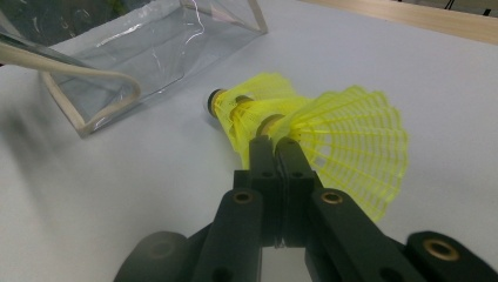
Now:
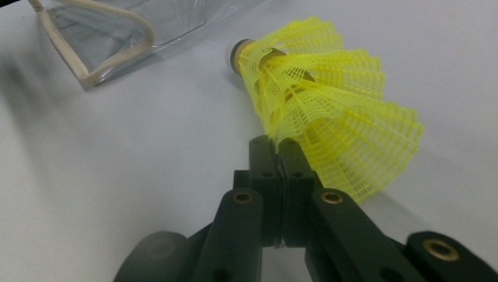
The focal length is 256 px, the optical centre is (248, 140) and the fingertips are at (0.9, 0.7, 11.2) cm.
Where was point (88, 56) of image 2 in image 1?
[84, 108]
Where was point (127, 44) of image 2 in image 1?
[118, 95]
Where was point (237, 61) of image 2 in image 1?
[214, 107]
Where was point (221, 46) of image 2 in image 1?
[198, 94]
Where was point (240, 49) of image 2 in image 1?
[215, 97]
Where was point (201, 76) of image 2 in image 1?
[182, 121]
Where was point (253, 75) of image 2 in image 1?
[228, 118]
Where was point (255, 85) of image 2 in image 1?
[231, 126]
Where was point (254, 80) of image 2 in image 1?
[230, 122]
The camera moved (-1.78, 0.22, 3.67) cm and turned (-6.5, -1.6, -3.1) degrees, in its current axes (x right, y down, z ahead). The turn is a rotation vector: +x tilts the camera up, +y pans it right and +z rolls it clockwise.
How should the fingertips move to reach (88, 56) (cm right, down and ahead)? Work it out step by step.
Same point in image 1: (84, 108)
Lens distortion: small
Without the rotation = (84, 108) rotated by (6.5, 1.6, 3.1) degrees = (93, 70)
Shift in y = 70 - 56 = 14 px
Pixels from centre = 70 - 140 = -70 px
Depth = (focal length * move down - pixels from centre * move ahead) / shift = (256 * 0.22 - (-70) * 3.67) / 14 = (56.32 - (-256.9)) / 14 = 313.22 / 14 = 22.4 cm
Right of the camera: about -14.2 cm
Down from the camera: about -7.4 cm
Offset = (right, down, depth) - fingertips = (-14.2, -7.4, 22.4) - (0.9, 0.7, 11.2) = (-15.1, -8.1, 11.2) cm
Between the fingers? no
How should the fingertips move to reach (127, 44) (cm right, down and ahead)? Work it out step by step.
Same point in image 1: (118, 95)
Lens distortion: small, but the point shifts too little to triangulate reliably
Depth: about 23.3 cm
Right of the camera: about -11.1 cm
Down from the camera: about -8.9 cm
Offset = (right, down, depth) - fingertips = (-11.1, -8.9, 23.3) - (0.9, 0.7, 11.2) = (-12.0, -9.6, 12.1) cm
Between the fingers? no
